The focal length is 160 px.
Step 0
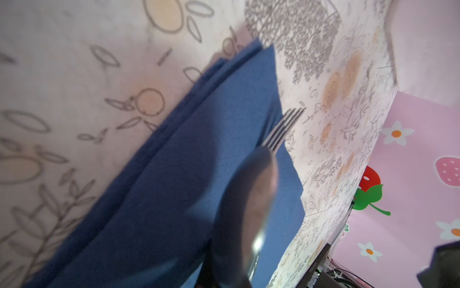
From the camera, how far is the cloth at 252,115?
7.6 centimetres

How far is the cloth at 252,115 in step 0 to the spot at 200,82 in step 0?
2.9 centimetres

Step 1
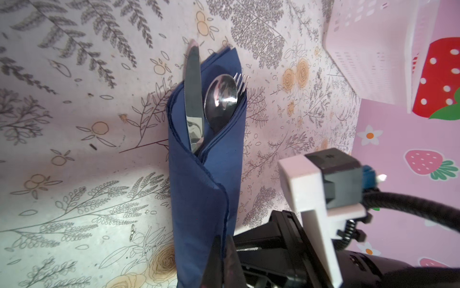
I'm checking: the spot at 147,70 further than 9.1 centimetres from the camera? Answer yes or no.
Yes

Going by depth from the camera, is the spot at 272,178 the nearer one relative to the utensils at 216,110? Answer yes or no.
No

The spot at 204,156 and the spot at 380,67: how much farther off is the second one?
9.8 centimetres

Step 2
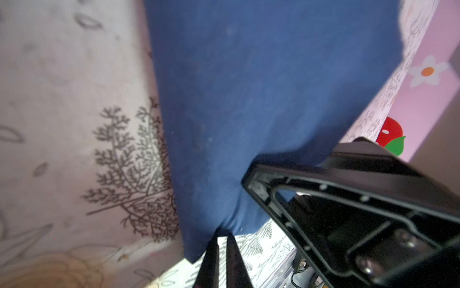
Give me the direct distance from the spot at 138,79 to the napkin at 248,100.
3.4 centimetres

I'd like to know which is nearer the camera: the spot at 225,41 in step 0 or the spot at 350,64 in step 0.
The spot at 225,41 in step 0

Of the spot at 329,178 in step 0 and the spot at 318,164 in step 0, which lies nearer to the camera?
The spot at 318,164 in step 0

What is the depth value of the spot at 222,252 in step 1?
7.8 centimetres

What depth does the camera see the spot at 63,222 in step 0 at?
4.6 centimetres

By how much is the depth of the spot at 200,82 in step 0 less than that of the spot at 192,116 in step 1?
8.1 centimetres

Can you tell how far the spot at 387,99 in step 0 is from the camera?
32.7 centimetres

